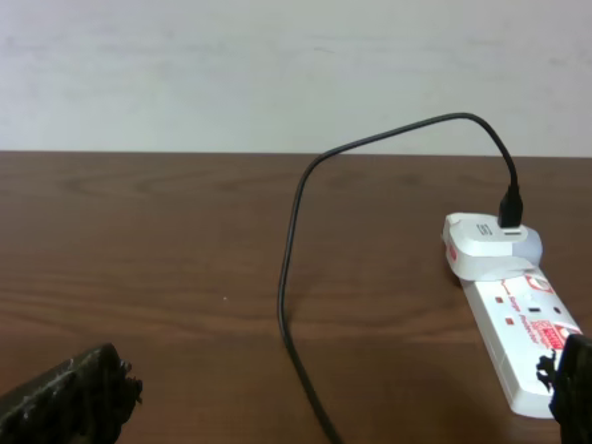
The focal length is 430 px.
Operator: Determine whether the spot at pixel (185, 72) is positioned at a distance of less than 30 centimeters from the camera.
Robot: No
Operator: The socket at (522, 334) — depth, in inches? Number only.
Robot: 11.1
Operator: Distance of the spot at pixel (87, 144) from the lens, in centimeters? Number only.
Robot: 63.9
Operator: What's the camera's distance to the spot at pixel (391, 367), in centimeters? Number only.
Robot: 29.2
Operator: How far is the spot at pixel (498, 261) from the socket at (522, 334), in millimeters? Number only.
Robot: 68
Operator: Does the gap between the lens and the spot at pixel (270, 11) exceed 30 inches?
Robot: No
